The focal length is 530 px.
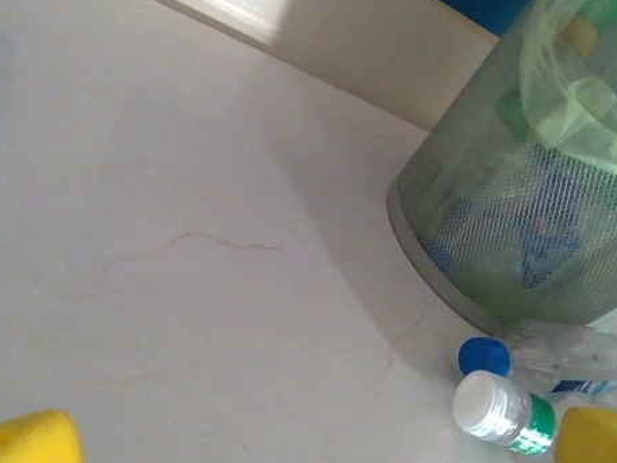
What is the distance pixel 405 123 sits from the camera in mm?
639

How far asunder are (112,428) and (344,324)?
0.166 m

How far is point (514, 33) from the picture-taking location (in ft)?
1.292

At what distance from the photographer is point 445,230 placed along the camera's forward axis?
0.423 metres

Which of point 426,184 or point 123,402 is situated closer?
point 123,402

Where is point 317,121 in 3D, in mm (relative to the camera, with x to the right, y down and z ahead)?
(9, -109, 528)

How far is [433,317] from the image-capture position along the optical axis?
412 millimetres

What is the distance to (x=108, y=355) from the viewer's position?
257 millimetres

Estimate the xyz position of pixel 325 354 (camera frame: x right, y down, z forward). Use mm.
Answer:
(11, 76, 330)

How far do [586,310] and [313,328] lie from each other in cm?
22.8

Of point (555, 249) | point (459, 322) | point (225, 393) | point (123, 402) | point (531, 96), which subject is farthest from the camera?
point (459, 322)

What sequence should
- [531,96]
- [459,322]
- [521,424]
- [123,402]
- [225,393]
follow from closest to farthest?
[123,402]
[225,393]
[521,424]
[531,96]
[459,322]

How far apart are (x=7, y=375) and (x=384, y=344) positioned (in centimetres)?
22.8

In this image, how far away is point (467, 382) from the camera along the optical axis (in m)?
0.336

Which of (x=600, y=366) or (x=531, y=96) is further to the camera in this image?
(x=600, y=366)

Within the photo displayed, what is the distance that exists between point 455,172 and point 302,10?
0.881 feet

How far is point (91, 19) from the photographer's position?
440 millimetres

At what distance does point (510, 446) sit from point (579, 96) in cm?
21.7

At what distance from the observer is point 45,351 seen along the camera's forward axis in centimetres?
24.2

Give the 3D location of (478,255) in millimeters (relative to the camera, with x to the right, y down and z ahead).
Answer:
(129, 18, 403)

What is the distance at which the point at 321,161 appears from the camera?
480mm

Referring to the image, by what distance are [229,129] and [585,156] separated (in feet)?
0.861

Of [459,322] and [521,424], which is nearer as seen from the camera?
[521,424]
